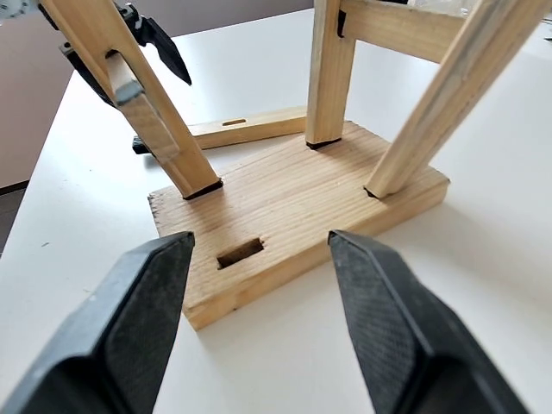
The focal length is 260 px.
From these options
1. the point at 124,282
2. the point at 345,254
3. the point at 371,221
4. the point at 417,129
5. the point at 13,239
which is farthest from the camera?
the point at 13,239

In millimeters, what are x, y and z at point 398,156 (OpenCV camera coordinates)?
(79, -40, 162)

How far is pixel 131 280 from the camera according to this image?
0.209 ft

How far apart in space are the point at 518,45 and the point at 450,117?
3.6cm

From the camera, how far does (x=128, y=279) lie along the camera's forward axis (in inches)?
2.54

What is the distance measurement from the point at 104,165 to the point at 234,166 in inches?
7.27

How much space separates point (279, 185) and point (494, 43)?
15.1 cm

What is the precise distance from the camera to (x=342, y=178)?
0.218 metres

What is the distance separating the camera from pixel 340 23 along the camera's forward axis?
191 mm

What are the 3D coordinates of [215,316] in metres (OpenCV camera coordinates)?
(-0.036, 0.061, 0.170)

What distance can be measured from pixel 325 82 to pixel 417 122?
105 millimetres

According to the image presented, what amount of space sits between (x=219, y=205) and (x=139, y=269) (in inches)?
5.95

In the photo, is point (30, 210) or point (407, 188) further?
point (30, 210)

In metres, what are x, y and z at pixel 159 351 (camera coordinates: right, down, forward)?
(-0.031, 0.036, 0.072)

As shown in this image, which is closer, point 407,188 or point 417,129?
point 417,129

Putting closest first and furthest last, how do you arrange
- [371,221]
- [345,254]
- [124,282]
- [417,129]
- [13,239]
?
1. [124,282]
2. [345,254]
3. [417,129]
4. [371,221]
5. [13,239]

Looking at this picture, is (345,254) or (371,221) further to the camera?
(371,221)

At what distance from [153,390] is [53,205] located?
300mm

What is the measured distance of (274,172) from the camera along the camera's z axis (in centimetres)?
23.7

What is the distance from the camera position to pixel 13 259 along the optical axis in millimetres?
235

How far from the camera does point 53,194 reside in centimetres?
29.5

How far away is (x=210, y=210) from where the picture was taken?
8.37 inches

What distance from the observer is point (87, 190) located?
293 millimetres
